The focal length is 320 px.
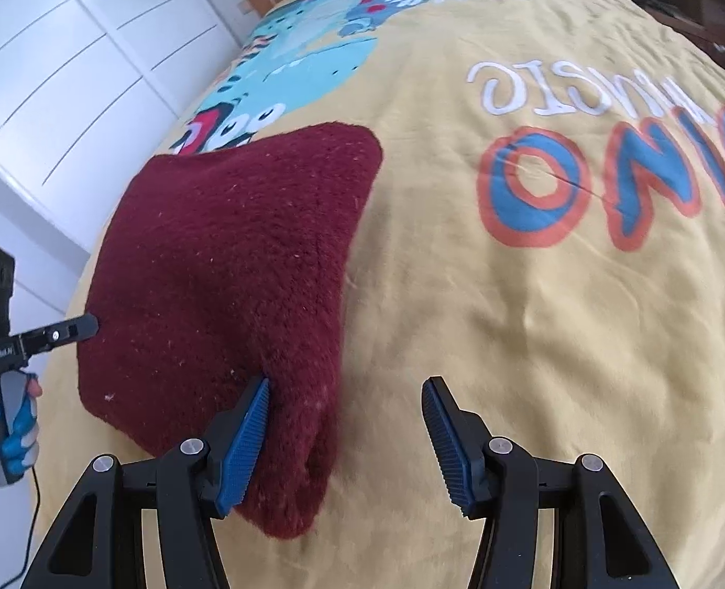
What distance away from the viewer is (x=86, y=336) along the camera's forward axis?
6.83 inches

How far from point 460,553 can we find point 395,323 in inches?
4.82

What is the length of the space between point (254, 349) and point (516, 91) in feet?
0.983

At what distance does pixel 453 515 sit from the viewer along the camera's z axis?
114mm

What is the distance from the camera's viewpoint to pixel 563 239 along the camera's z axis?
0.500 ft

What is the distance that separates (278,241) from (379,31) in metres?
0.590

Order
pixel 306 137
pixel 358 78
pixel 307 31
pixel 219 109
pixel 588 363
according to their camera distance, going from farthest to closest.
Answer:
pixel 307 31, pixel 219 109, pixel 358 78, pixel 306 137, pixel 588 363

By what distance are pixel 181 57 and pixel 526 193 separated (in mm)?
1675

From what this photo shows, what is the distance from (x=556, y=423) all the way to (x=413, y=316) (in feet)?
0.301

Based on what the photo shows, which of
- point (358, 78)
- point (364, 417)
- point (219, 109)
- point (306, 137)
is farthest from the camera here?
point (219, 109)

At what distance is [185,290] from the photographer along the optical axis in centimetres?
15.7

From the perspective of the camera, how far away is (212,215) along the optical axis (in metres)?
0.170

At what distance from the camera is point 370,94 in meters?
0.309

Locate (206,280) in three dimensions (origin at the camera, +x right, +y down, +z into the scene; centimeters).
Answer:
(-8.0, -0.8, 15.2)

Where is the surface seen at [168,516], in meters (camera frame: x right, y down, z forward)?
(-0.040, 0.046, 0.046)

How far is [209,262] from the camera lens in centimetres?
15.3

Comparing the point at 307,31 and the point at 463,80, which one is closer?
the point at 463,80

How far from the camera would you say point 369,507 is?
0.130 metres

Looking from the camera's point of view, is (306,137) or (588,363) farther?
(306,137)

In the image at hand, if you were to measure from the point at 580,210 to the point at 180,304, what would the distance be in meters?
0.236

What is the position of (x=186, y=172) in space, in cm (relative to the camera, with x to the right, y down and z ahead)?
(-14.4, -10.1, 22.5)

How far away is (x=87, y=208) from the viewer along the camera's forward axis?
804 mm

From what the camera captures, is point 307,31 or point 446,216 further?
point 307,31
